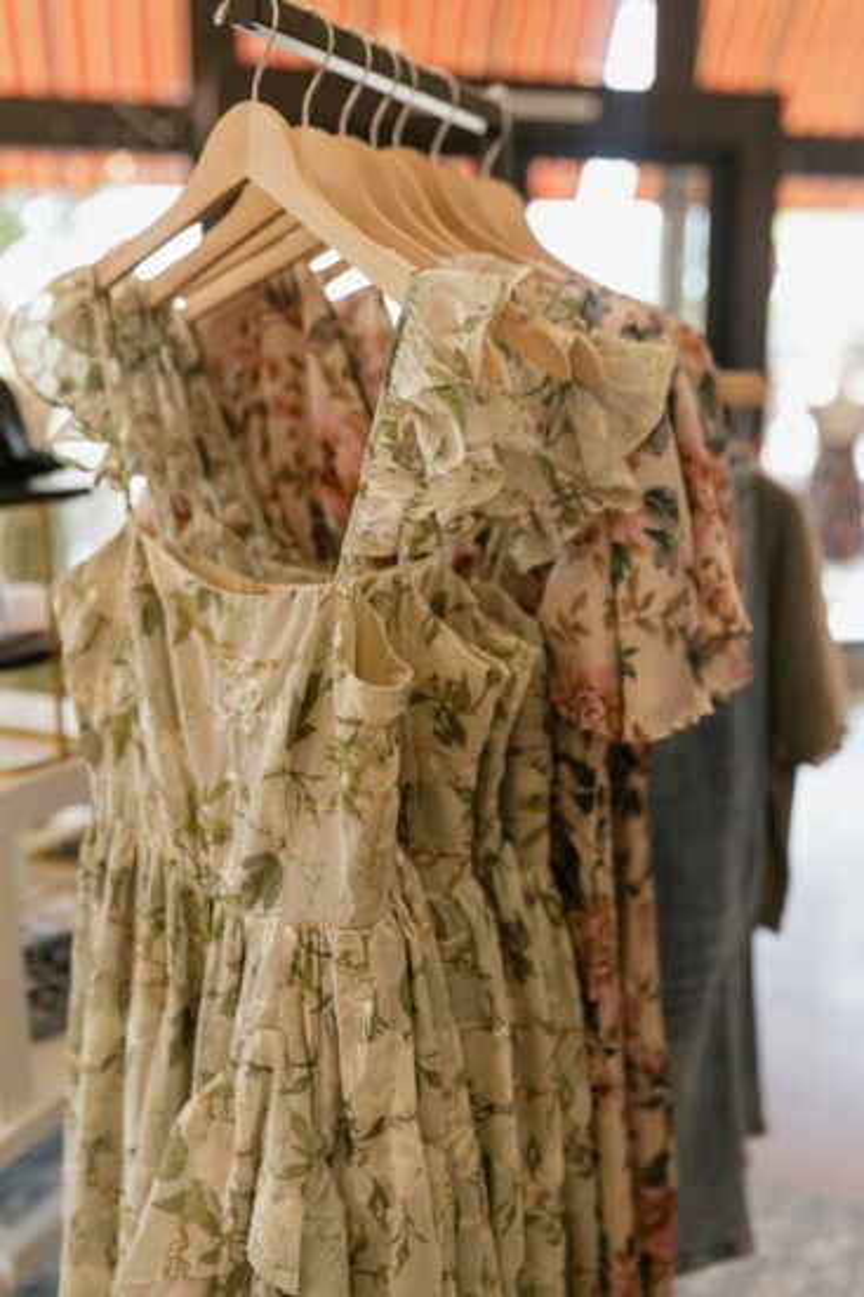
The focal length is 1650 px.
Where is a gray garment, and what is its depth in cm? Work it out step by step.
Location: (712, 933)
Endpoints: (705, 1265), (740, 467)
Apparent size = sqrt((740 - 705)**2 + (1265 - 467)**2) = 799 px
True size ~ 94.1 cm
Depth = focal length * true size / apparent size = 1650 * 94.1 / 799 = 194.3 cm
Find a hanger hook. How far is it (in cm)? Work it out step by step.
Location: (321, 69)
Endpoints: (304, 125), (330, 22)
Apparent size = sqrt((330 - 304)**2 + (125 - 22)**2) = 106 px
True size ~ 9.8 cm
Depth = focal length * true size / apparent size = 1650 * 9.8 / 106 = 152.5 cm
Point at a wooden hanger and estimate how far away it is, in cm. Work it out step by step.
Location: (399, 177)
Endpoints: (359, 34), (439, 255)
Apparent size = sqrt((439 - 359)**2 + (255 - 34)**2) = 235 px
True size ~ 22.0 cm
Depth = focal length * true size / apparent size = 1650 * 22.0 / 235 = 154.5 cm
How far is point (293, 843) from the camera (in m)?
1.389
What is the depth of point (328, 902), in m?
1.370
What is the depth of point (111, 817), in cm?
157.1
